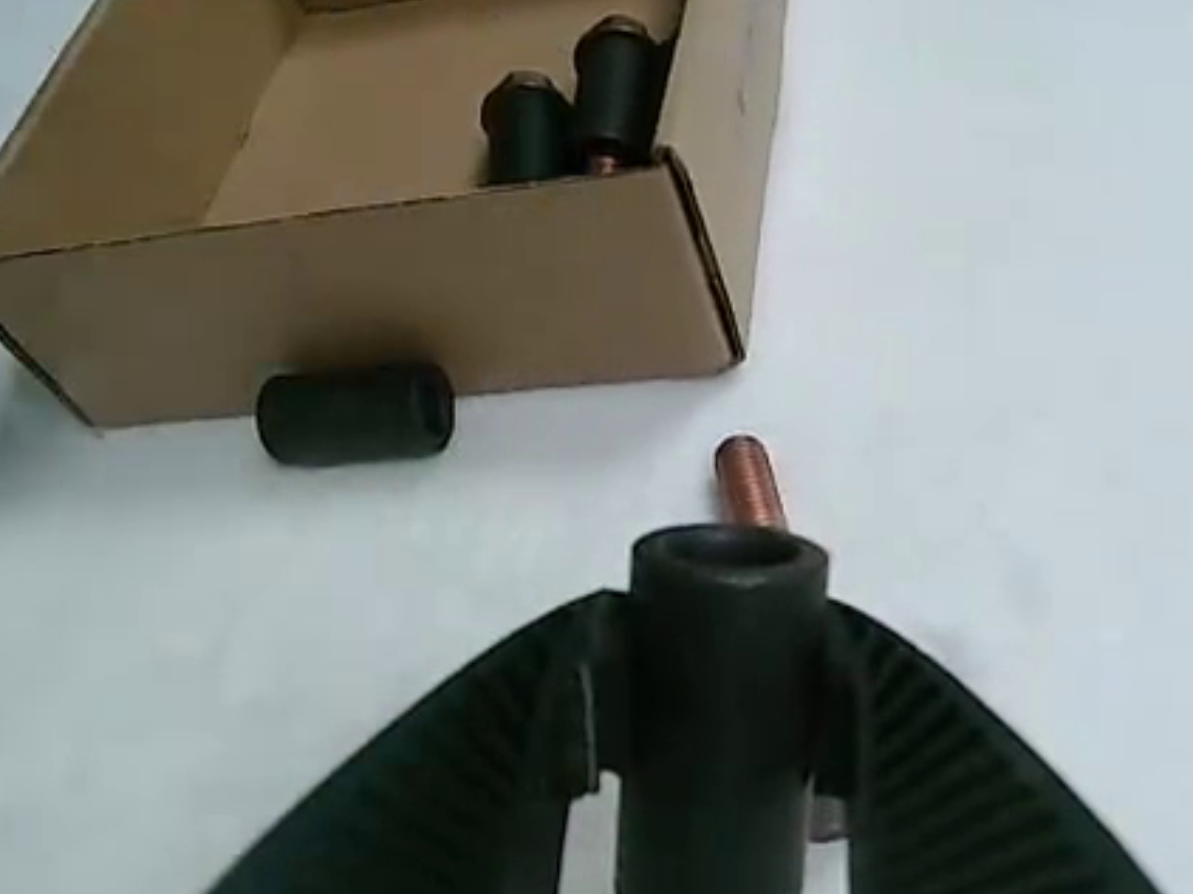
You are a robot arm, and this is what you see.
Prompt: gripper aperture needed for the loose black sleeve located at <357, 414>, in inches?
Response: 0.8 inches

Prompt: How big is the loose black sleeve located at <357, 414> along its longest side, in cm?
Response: 3.8 centimetres

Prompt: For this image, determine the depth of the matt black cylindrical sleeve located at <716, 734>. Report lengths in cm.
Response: 12.4 centimetres

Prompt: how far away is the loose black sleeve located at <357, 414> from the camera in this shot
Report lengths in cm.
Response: 24.5 centimetres

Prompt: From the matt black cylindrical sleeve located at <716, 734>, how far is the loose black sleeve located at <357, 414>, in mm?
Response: 145 millimetres

